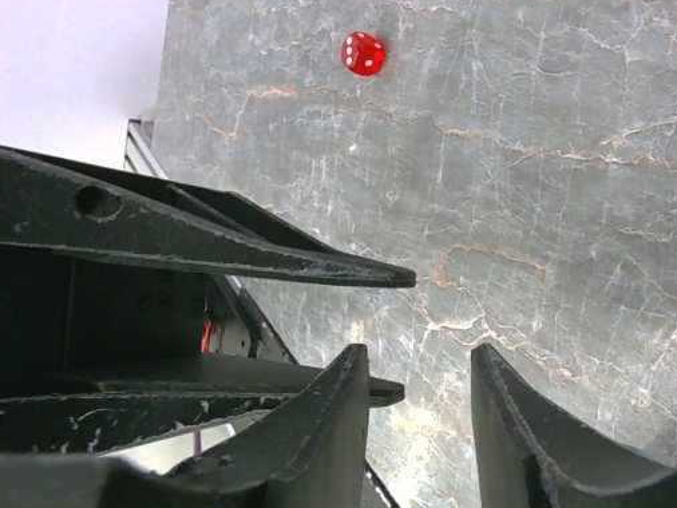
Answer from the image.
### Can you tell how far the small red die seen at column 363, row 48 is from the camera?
Roughly 31.2 centimeters from the viewpoint.

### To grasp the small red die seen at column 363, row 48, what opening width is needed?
My estimate is 2.3 centimeters.

